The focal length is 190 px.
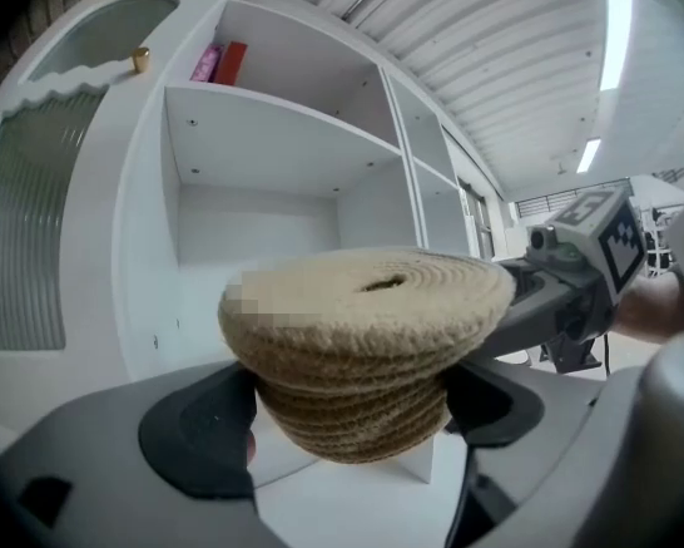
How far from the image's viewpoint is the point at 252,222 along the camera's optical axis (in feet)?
1.31

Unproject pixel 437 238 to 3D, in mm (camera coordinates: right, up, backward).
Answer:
(308, 115, -559)

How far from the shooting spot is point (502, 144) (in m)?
1.84

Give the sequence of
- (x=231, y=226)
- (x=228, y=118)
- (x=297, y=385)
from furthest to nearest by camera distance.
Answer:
(x=231, y=226) → (x=228, y=118) → (x=297, y=385)

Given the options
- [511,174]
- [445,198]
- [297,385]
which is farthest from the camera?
[511,174]

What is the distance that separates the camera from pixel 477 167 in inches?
86.83

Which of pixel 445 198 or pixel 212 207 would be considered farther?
pixel 445 198

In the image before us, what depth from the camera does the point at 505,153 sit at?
203.8cm

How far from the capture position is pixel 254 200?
401mm

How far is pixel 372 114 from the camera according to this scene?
0.37m

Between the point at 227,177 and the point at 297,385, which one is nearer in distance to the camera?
the point at 297,385

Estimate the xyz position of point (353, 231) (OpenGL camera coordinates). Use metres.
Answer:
(0.029, 0.108, -0.467)

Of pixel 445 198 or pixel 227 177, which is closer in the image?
pixel 227 177

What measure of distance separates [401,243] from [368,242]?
9.2 cm

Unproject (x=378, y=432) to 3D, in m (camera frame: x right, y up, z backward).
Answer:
(0.015, -0.071, -0.069)

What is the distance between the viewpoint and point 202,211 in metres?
0.34

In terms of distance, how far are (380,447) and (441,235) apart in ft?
1.97

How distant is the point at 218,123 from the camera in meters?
0.19

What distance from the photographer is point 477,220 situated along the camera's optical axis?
271.9 cm

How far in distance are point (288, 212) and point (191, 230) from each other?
0.22 m

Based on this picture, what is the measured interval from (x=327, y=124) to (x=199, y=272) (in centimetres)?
35.2

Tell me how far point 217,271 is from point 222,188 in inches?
7.05

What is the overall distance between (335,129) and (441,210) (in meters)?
0.44
